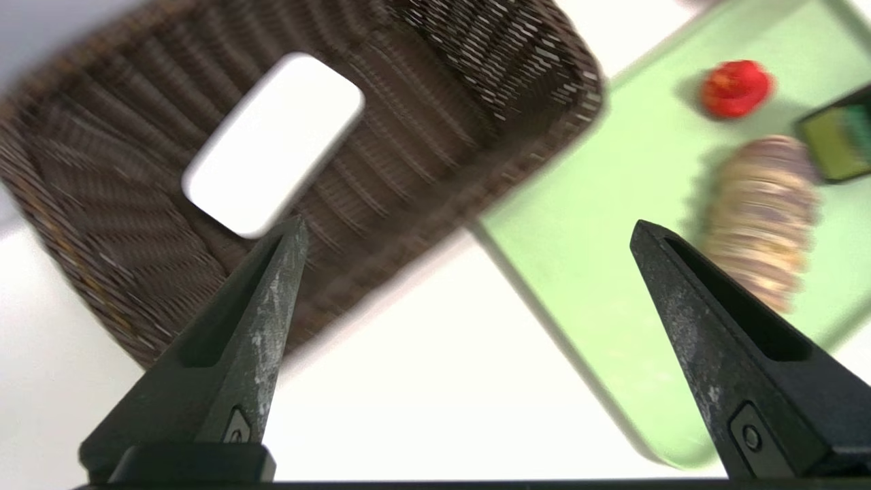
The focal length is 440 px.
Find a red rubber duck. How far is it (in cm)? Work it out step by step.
Location: (734, 86)
Opposite edges: (722, 63), (748, 115)
Size in pixels = sqrt((748 - 722)^2 + (115 - 63)^2) = 58 px
Physical size: about 4.7 cm
Distance = focal length * physical size / size in pixels = 440 * 4.7 / 58 = 35.7 cm
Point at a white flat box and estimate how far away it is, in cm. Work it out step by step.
Location: (271, 143)
Opposite edges: (213, 218), (333, 70)
Size in pixels = sqrt((333 - 213)^2 + (218 - 70)^2) = 191 px
Physical size: about 13.1 cm
Distance = focal length * physical size / size in pixels = 440 * 13.1 / 191 = 30.2 cm
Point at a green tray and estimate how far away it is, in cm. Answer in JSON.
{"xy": [612, 190], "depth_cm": 34.9}
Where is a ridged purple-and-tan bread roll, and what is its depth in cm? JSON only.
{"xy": [762, 211], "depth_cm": 31.0}
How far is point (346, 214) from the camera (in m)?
0.33
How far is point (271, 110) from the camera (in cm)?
30.2
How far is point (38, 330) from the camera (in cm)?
31.1
